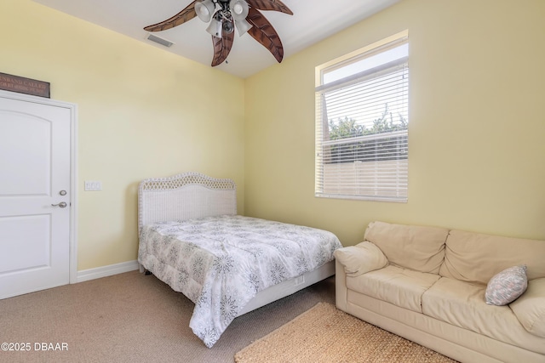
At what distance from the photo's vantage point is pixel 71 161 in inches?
116

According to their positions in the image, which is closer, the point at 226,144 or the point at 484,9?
the point at 484,9

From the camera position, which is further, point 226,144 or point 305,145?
point 226,144

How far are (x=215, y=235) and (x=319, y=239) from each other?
3.64 feet

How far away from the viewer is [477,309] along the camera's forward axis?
5.16ft

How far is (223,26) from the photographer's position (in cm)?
219

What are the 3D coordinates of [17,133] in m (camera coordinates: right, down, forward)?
(-2.67, -0.51, 2.62)

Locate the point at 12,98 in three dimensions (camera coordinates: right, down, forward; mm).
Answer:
(-2680, -860, 2578)

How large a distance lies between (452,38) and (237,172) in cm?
344

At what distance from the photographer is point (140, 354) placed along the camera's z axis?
5.68 feet

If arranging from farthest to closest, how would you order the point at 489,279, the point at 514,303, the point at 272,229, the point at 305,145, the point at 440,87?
the point at 305,145, the point at 272,229, the point at 440,87, the point at 489,279, the point at 514,303

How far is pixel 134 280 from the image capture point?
306 centimetres

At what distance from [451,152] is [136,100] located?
379 cm

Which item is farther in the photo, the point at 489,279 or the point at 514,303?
the point at 489,279

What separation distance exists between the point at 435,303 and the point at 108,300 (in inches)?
115

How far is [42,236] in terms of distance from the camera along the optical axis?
2.77 metres

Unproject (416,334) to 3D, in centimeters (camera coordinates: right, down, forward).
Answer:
(105, 111, 181)

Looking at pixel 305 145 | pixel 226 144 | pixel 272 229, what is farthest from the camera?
pixel 226 144

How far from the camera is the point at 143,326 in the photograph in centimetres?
207

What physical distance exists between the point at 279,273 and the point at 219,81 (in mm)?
3433

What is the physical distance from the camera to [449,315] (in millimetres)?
1660

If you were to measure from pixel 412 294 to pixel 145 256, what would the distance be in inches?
113

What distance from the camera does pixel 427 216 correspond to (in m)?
2.46
